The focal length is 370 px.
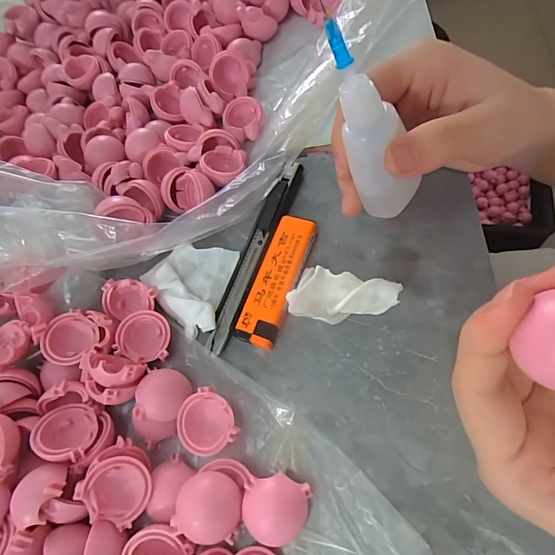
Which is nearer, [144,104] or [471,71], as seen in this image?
[471,71]

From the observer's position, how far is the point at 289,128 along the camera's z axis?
0.826ft

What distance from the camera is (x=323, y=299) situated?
20.4 centimetres

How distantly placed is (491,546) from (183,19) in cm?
41.8

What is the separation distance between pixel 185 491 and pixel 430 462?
114 millimetres

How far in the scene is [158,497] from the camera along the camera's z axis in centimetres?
17.8

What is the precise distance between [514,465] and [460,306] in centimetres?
9.3

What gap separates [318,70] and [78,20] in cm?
23.1

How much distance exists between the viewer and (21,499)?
171 mm

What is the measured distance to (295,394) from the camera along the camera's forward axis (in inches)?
7.77

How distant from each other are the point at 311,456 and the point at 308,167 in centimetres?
18.1

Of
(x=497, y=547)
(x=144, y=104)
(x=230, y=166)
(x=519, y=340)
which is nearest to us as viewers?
(x=519, y=340)

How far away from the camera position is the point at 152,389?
19.6 centimetres

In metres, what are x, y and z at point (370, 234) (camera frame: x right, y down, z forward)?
(0.057, -0.026, 0.227)

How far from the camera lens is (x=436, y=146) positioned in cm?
16.0

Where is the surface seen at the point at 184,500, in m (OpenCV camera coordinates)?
(-0.042, 0.101, 0.169)

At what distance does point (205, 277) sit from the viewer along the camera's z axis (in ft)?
0.764

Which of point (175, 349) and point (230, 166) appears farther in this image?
point (230, 166)

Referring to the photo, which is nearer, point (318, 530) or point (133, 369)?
point (318, 530)

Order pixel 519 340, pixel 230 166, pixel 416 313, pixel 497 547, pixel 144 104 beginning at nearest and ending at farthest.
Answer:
pixel 519 340 → pixel 497 547 → pixel 416 313 → pixel 230 166 → pixel 144 104

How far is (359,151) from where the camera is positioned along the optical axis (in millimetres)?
166

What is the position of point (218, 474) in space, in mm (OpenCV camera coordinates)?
(-28, 91, 173)

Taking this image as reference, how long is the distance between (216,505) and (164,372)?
0.236ft
